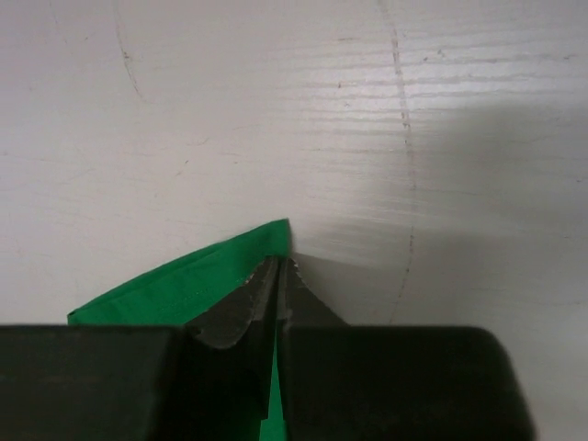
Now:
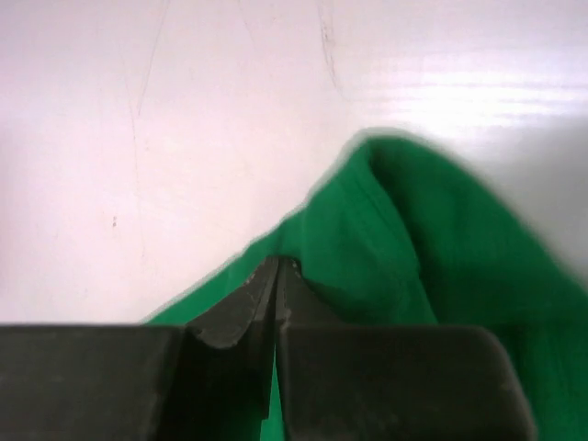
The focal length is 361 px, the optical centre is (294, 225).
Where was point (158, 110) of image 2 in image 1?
[7, 118]
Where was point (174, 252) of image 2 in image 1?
[43, 243]
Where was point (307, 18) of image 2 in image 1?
[109, 38]
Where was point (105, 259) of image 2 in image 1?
out of view
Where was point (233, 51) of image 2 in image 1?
[60, 65]
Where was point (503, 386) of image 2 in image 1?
on the gripper
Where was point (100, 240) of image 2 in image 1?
out of view
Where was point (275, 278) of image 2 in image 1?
on the gripper
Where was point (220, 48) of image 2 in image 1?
[48, 62]
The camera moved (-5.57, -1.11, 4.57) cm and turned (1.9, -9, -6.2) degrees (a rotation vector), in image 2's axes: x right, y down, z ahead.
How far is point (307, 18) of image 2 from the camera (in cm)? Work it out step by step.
Match in image 1: (109, 38)
Lens distortion: small
Corrected for the turn = (109, 38) rotated by (-1.9, 9, 6.2) degrees = (197, 49)
Parallax in x = 197 - 307 = -110 px
Pixels from centre = 197 - 294 = -97 px
Depth = (focal length * move right - pixels from centre * move ahead) / parallax = (361 * (-5.57) - (-97) * 4.57) / (-110) = (-2010.77 - (-443.29)) / (-110) = -1567.48 / (-110) = 14.2 cm
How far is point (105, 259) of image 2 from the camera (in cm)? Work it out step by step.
Match in image 1: out of view, so can't triangulate
Depth ~ 24.9 cm
